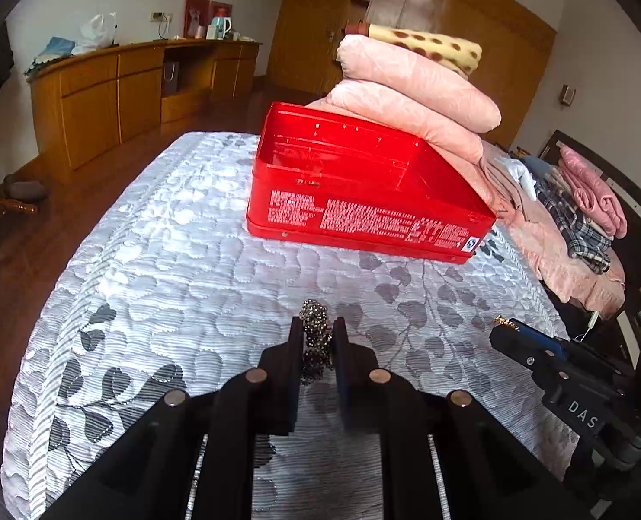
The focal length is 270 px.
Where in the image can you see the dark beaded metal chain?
(315, 341)

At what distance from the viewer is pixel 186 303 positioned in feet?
0.532

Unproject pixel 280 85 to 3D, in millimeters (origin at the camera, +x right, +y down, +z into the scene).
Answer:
(-606, -2652, 3376)

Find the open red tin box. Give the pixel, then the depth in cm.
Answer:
(359,194), 20.1 cm

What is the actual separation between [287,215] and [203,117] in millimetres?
2028

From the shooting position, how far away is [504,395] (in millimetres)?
164

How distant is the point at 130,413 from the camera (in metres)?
0.100

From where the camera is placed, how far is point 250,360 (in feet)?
0.488

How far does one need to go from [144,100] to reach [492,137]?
12.195 ft

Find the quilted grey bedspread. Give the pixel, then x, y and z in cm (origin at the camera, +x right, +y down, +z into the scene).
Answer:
(178,280), at (-10.3, 1.5, 17.3)

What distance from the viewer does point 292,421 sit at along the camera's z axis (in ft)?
0.207

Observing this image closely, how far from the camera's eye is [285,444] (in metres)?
0.117

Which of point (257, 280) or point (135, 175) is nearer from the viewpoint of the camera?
point (257, 280)

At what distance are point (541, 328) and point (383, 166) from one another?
0.344 m

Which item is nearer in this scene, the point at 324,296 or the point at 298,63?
the point at 324,296

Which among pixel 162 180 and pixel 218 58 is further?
pixel 218 58

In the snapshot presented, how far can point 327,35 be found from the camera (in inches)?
107.63

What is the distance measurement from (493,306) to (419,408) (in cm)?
24.0

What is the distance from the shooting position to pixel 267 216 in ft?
0.686

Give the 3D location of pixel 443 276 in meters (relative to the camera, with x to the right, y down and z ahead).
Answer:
(0.126, 0.016, 0.253)
